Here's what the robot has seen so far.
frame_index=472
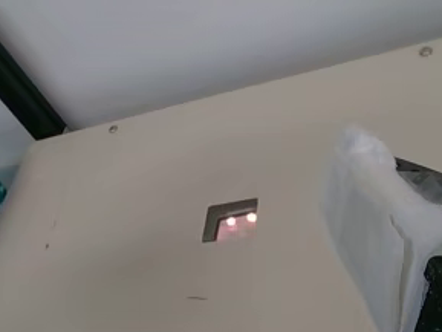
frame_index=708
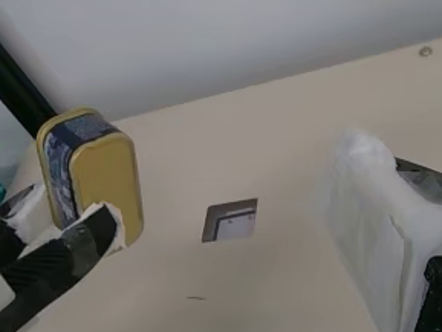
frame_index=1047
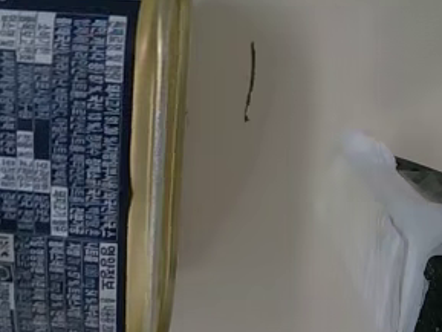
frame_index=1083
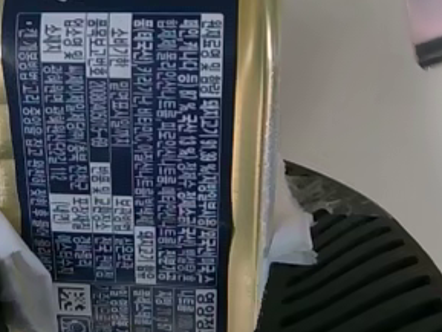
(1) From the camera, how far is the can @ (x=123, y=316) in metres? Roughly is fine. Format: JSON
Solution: {"estimate_m": 0.10}
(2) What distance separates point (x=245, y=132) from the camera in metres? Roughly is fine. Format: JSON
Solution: {"estimate_m": 0.09}
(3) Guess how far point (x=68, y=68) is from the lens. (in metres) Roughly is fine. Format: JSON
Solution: {"estimate_m": 0.09}
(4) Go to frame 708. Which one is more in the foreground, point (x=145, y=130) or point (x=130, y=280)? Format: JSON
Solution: {"estimate": "point (x=130, y=280)"}
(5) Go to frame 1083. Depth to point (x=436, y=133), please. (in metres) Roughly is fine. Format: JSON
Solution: {"estimate_m": 0.20}
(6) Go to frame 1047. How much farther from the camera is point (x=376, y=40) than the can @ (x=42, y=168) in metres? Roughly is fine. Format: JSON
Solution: {"estimate_m": 0.05}
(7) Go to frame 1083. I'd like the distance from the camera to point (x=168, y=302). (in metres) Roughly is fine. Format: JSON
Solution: {"estimate_m": 0.10}
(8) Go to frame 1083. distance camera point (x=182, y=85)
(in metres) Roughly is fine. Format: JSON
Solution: {"estimate_m": 0.09}
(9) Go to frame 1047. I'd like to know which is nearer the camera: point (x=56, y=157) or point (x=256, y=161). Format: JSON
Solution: {"estimate": "point (x=56, y=157)"}
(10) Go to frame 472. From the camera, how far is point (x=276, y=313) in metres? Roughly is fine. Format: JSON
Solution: {"estimate_m": 0.56}
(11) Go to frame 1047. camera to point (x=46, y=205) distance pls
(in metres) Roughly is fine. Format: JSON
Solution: {"estimate_m": 0.13}
